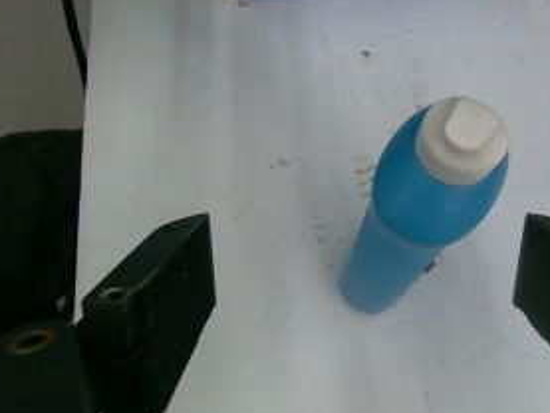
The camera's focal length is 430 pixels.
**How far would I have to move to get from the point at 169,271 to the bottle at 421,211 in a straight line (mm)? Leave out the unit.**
116

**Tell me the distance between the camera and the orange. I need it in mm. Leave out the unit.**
can't see any orange

